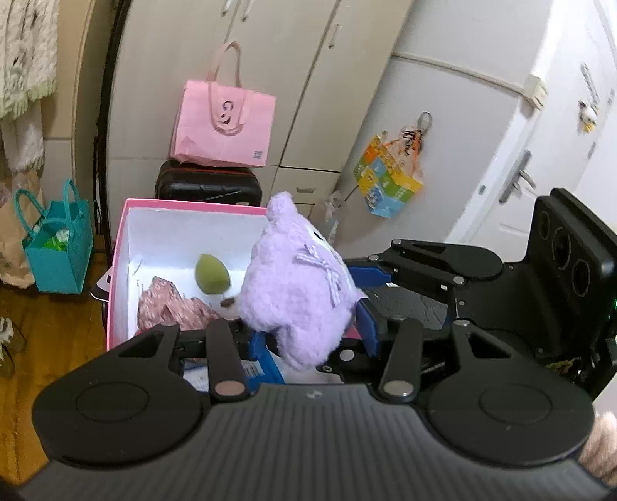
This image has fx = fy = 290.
Query: Is the distance from the camera to pixel 515,111 greater than the distance to pixel 351,173?
A: Yes B: No
Result: B
Query: the depth at pixel 501,280?
A: 33.8 cm B: 7.3 cm C: 72.7 cm D: 15.7 cm
Result: D
Query: does pixel 229,116 sit further than 110 cm away from the lens
A: Yes B: No
Result: B
Query: Camera-to-pixel 314,485 range (centimetres)?
Result: 3.2 cm
Query: depth from camera for pixel 408,333
A: 15.7 cm B: 9.3 cm
Result: B
